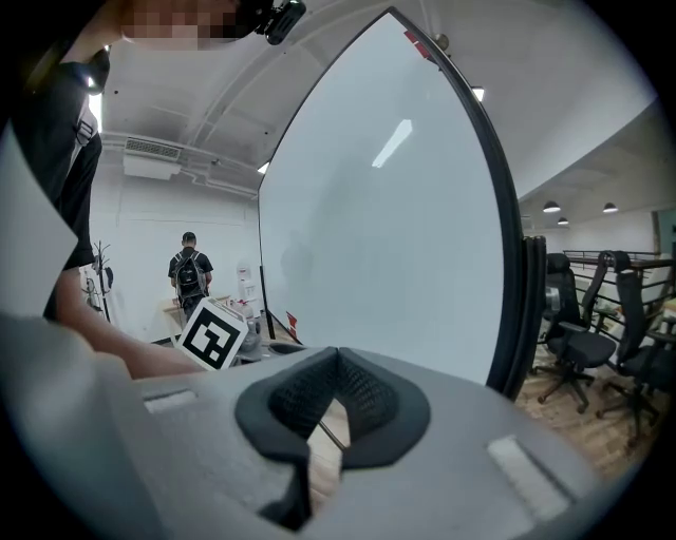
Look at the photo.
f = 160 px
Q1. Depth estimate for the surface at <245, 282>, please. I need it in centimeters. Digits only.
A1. 315.3

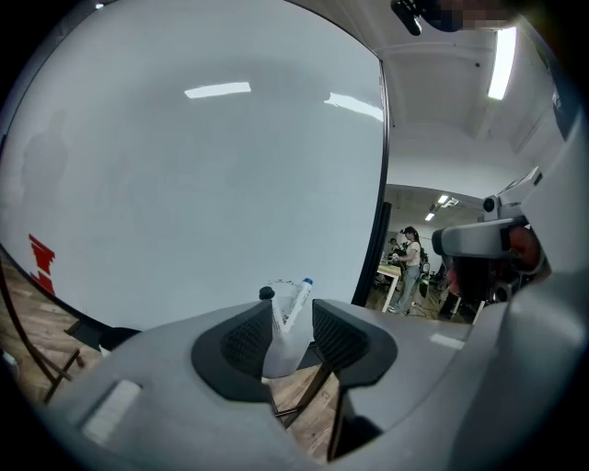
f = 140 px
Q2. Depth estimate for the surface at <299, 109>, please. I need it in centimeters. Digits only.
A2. 16.9

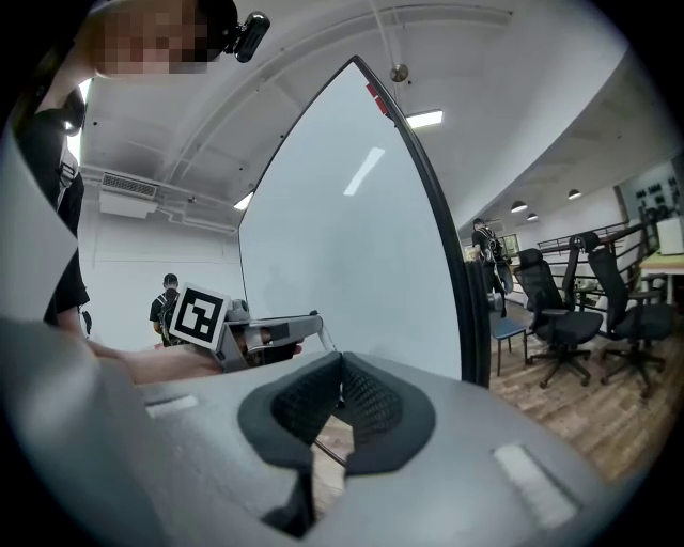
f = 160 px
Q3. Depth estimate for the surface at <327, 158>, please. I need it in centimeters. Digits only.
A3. 32.9

